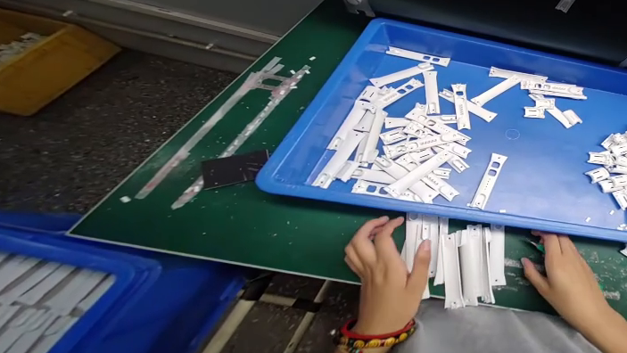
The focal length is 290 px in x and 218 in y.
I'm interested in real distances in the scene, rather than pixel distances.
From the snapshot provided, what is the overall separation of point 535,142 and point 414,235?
0.823 ft

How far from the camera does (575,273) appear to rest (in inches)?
11.18

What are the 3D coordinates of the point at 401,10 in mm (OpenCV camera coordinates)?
(97, -347, 446)

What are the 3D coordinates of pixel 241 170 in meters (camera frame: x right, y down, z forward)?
(-0.086, -0.015, 0.541)

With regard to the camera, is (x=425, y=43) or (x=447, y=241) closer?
(x=447, y=241)

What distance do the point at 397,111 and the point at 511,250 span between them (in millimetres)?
326

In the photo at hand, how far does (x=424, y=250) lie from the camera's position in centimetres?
34.6

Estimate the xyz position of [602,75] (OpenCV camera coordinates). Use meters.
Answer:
(0.471, -0.232, 0.357)

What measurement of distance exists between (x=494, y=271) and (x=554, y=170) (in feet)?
0.666

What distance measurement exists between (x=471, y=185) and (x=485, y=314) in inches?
7.78

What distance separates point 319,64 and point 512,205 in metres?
0.449

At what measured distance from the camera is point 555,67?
39.0 centimetres

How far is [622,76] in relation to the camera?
34.1 cm

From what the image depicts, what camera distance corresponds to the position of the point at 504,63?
0.424 m

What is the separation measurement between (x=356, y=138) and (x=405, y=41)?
10.23 inches

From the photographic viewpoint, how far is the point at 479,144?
1.372ft

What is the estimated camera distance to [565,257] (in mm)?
299

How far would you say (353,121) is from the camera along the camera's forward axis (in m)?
0.500

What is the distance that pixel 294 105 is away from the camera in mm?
553

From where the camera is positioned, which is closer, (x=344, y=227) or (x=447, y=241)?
(x=447, y=241)
